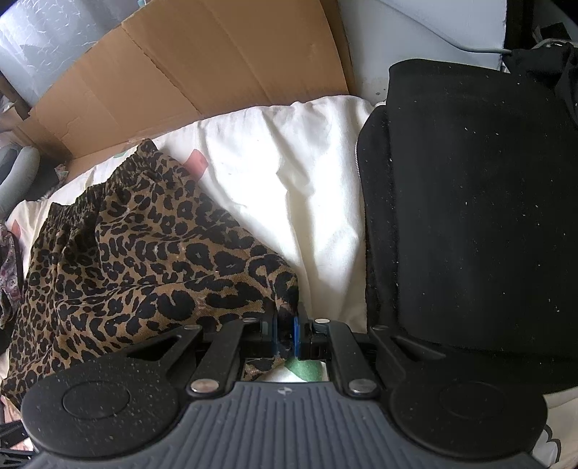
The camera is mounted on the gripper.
Q1. how far past the black folded garment located at 470,224 is the white bedsheet located at 311,188, depth-wise
A1. 9.2 cm

Q2. From where this photo was taken, how far away is the flattened cardboard sheet located at 202,61?
A2. 27.9 cm

Q3. Let me know the depth of the point at 409,388.
A3. 5.4 cm

Q4. what depth is the point at 227,33 at
A4. 23.5 cm

Q5. How far is the point at 99,217 located from the white bedsheet located at 311,188?
A5. 27.2 cm

Q6. Distance of the flattened cardboard sheet located at 202,61 relative to the black folded garment located at 470,224?
A6. 35.4 cm

